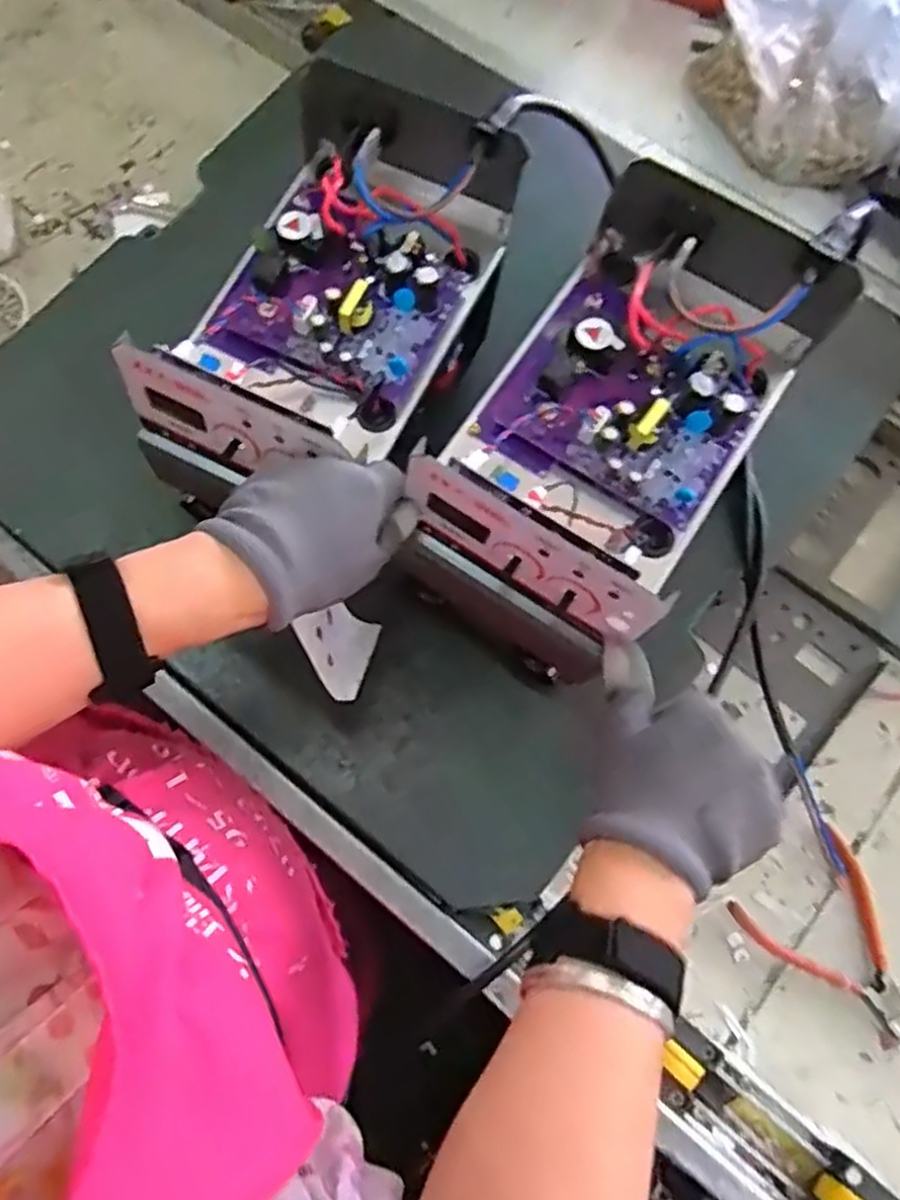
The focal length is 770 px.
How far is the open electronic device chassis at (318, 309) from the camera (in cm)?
47.8
